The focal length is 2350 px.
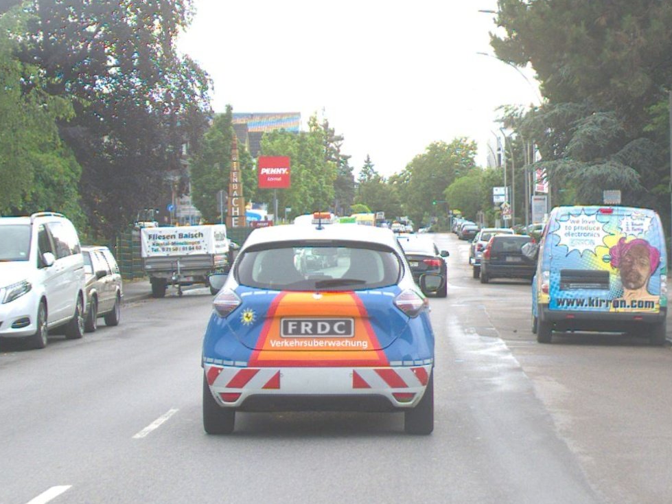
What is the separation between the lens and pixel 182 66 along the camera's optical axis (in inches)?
2595

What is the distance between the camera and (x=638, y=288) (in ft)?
102

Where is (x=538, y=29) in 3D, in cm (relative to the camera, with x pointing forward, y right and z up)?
(3377, 291, 317)

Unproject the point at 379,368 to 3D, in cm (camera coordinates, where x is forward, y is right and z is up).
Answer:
(1626, 30, -80)

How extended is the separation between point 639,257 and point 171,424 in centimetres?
1397

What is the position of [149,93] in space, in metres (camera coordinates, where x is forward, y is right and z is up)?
(66.32, -5.26, 4.44)

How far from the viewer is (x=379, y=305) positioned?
1635cm

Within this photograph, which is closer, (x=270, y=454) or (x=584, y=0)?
(x=270, y=454)

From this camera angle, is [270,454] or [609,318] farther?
[609,318]

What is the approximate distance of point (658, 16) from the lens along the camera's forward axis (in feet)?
112

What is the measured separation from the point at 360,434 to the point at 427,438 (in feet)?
1.57

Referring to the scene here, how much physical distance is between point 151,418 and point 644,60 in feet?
52.8

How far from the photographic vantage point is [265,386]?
16.3 meters

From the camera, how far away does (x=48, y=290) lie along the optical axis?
32.4 meters

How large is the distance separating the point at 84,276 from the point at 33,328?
7.91 feet

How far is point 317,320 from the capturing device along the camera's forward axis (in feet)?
53.6

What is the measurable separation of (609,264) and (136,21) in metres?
36.7

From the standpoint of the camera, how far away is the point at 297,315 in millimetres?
16383

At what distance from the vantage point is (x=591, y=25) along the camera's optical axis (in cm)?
3382

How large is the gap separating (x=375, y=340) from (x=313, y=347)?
0.44m
